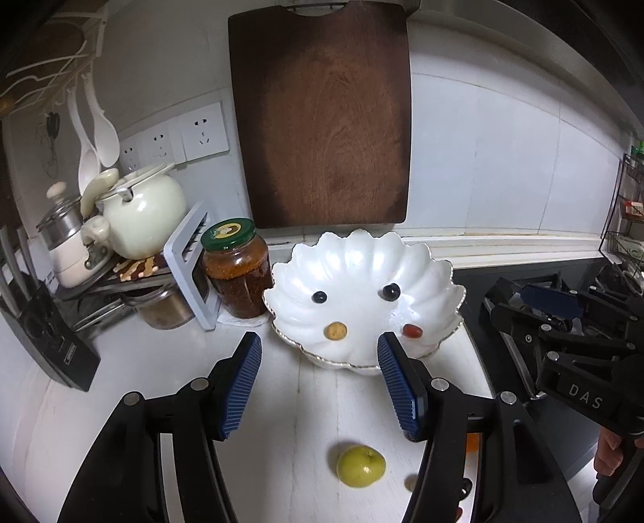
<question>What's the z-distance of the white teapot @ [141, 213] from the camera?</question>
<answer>About 278 mm</answer>
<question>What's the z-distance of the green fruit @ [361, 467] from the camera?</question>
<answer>About 171 mm</answer>
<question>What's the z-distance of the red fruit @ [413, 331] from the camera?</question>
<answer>About 318 mm</answer>
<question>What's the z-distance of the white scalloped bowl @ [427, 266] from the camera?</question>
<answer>About 387 mm</answer>
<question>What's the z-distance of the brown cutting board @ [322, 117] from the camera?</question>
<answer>About 310 mm</answer>
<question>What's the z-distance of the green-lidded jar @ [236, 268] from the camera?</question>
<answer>About 322 mm</answer>
